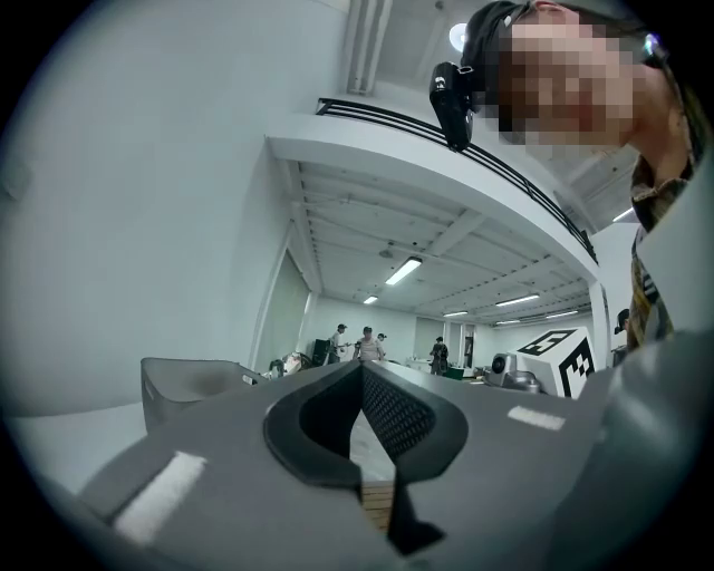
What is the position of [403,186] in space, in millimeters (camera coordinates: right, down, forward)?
(439, -943, 1495)

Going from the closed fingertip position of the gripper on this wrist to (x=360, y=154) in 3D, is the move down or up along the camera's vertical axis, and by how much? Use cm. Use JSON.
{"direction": "up", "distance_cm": 96.1}

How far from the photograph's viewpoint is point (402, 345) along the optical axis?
4.616 meters

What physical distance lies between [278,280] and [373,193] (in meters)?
1.809

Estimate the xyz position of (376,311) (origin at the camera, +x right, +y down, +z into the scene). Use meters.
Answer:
(0.517, 0.835, 4.759)

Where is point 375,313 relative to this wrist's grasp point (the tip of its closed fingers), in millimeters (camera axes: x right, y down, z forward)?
(476, 843, 4631)

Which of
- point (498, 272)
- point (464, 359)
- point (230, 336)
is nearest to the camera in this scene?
point (230, 336)

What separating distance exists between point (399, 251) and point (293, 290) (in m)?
2.209

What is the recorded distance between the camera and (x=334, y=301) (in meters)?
4.692

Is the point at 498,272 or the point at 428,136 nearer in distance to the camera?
the point at 428,136

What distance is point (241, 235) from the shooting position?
1.083m

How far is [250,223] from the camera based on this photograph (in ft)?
3.795

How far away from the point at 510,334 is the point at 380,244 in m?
5.353

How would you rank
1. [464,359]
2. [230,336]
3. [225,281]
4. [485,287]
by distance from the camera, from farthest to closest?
[464,359] > [485,287] > [230,336] > [225,281]

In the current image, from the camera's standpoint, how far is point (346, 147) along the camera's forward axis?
98.8cm

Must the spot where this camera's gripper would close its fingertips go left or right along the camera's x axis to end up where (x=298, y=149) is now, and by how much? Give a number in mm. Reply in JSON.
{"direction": "left", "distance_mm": 456}

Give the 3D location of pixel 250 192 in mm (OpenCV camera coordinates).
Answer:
(-791, -663, 1024)

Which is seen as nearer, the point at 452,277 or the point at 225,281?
the point at 225,281

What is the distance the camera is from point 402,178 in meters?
1.149

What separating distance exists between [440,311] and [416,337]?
45.45 inches

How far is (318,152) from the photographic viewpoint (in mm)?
1038

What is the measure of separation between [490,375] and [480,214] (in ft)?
5.720

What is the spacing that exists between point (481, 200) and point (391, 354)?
14.304 ft

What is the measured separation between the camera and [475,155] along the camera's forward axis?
42.50 inches

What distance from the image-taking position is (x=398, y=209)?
1.791 metres

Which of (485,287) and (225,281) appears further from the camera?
(485,287)

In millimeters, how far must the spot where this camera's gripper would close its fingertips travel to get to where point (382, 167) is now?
1347
